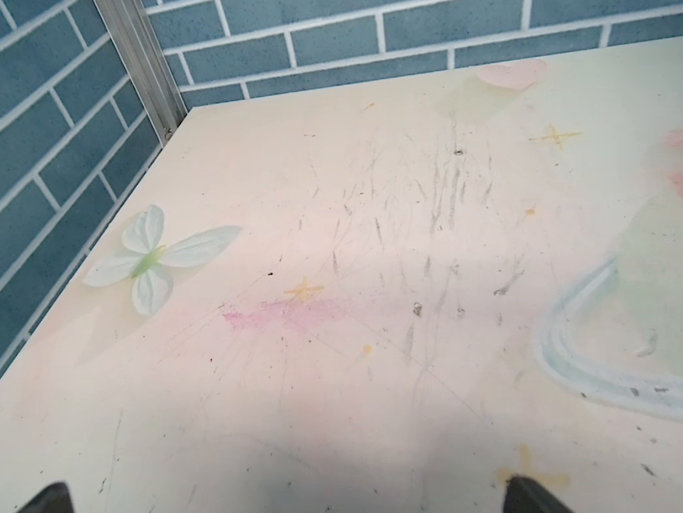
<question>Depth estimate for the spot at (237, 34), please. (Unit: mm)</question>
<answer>approximately 444 millimeters</answer>
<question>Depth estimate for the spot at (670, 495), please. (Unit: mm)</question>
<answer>approximately 169 millimeters</answer>
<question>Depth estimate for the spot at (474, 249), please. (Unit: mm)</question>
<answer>approximately 257 millimeters</answer>
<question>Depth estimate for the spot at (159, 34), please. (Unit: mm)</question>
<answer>approximately 455 millimeters</answer>
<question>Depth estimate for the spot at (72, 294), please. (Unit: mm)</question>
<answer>approximately 284 millimeters</answer>
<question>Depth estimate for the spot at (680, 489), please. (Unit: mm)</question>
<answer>approximately 170 millimeters</answer>
